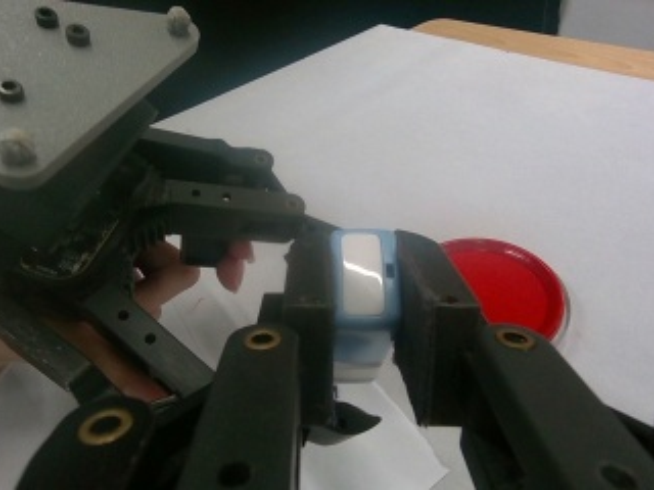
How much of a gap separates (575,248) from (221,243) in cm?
18.8

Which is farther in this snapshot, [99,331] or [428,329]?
[99,331]

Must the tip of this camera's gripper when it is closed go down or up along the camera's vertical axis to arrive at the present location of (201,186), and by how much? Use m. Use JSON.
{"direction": "up", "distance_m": 0.027}

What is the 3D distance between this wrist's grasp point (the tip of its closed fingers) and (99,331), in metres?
0.073

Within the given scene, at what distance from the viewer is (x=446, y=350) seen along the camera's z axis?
0.247 ft

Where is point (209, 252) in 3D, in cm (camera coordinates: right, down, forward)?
(-4.3, 0.3, 16.0)

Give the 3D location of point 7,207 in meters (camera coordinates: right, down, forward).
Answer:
(-0.075, -0.009, 0.103)

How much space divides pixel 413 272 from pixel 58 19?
0.094 metres

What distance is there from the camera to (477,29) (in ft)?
1.801

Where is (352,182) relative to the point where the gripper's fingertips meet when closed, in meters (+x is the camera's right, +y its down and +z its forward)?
(0.011, -0.054, 0.211)

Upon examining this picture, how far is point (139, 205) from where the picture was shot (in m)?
0.133

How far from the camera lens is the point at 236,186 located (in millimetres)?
147

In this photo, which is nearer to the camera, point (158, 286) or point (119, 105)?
point (119, 105)

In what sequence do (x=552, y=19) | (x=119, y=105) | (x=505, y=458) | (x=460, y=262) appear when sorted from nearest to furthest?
(x=505, y=458) → (x=119, y=105) → (x=460, y=262) → (x=552, y=19)

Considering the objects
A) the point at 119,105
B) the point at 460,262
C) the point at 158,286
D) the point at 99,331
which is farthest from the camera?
the point at 460,262

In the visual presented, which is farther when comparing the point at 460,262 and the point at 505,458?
the point at 460,262

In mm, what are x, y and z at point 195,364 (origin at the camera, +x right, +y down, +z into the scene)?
(-37, 34, 124)

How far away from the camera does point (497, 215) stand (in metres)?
0.268

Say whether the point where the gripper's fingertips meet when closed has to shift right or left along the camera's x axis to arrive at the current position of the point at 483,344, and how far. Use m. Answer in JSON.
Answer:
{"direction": "right", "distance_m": 0.017}

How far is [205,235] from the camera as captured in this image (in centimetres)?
14.9

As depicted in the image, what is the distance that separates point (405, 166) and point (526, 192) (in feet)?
0.283

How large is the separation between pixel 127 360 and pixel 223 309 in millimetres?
135

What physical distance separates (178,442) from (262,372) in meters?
0.016

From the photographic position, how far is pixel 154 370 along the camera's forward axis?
0.120m

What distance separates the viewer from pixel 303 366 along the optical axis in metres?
0.074

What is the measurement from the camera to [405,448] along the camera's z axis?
0.583ft

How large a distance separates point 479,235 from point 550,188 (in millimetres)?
61
